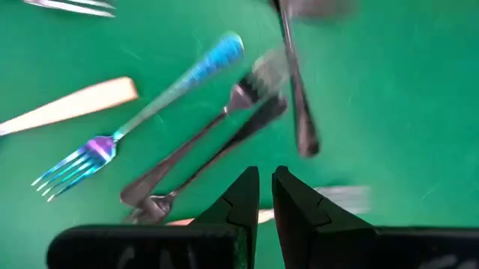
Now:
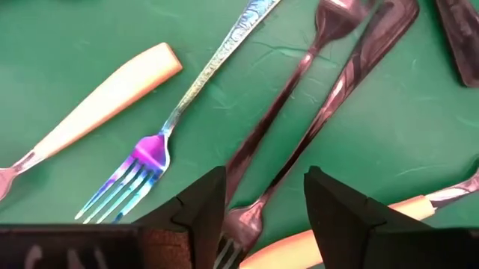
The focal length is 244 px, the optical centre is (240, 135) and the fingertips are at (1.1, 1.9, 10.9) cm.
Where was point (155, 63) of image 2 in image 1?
[118, 90]
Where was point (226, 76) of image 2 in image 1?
[167, 111]
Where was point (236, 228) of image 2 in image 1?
[152, 208]
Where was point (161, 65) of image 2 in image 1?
[122, 94]
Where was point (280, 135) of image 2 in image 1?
[193, 158]
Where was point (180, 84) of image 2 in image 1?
[134, 106]
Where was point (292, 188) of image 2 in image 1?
[193, 189]
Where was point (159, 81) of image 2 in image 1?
[117, 104]
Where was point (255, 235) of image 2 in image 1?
[163, 215]
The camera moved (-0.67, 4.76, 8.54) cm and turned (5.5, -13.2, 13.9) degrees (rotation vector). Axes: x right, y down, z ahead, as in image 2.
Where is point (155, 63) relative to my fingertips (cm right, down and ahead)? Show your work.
In image 1: (118, 90)
Lens distortion: small
With the camera's turn undone = (118, 90) rotated by (-5.5, 13.2, -13.9) degrees = (179, 138)
Parallax in y = 138 - 63 = 75 px
Pixels from centre = 138 - 135 = 3 px
Depth = (focal length × move down - pixels from centre × move ahead) / parallax = (244 × 4.76 - 3 × 8.54) / 75 = (1161.44 - 25.62) / 75 = 1135.82 / 75 = 15.1 cm
Right of the camera = (x - centre x) × depth / focal length = (155 - 240) × 15.1 / 244 = -5.3 cm
Down from the camera = (y - centre y) × depth / focal length = (63 - 135) × 15.1 / 244 = -4.5 cm
Offset = (right, down, depth) - fingertips = (-5.3, -4.5, 15.1) - (1.1, 1.9, 10.9) = (-6.4, -6.4, 4.2) cm
Between the fingers? no
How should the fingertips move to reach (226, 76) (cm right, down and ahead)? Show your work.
In image 1: (167, 111)
Lens distortion: small
With the camera's turn undone = (167, 111) rotated by (-5.5, 13.2, -13.9) degrees = (224, 146)
Parallax in y = 146 - 76 = 70 px
Pixels from centre = 146 - 135 = 11 px
Depth = (focal length × move down - pixels from centre × move ahead) / parallax = (244 × 4.76 - 11 × 8.54) / 70 = (1161.44 - 93.94) / 70 = 1067.5 / 70 = 15.2 cm
Right of the camera = (x - centre x) × depth / focal length = (226 - 240) × 15.2 / 244 = -0.9 cm
Down from the camera = (y - centre y) × depth / focal length = (76 - 135) × 15.2 / 244 = -3.7 cm
Offset = (right, down, depth) - fingertips = (-0.9, -3.7, 15.2) - (1.1, 1.9, 10.9) = (-2.0, -5.6, 4.3) cm
Between the fingers? no
